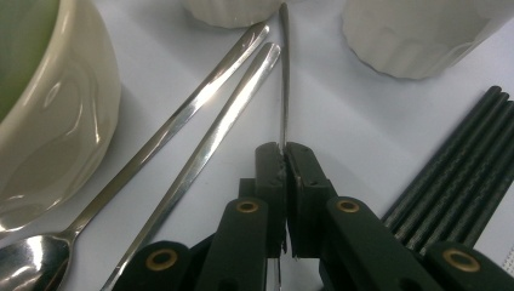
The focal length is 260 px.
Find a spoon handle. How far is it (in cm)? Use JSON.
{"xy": [252, 39], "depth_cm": 13.7}
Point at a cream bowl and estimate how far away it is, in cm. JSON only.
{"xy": [60, 118], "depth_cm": 6.8}
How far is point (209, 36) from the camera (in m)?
0.14
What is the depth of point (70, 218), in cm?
11.0
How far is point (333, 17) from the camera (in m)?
0.14
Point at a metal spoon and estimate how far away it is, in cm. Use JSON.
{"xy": [36, 257], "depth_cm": 10.3}
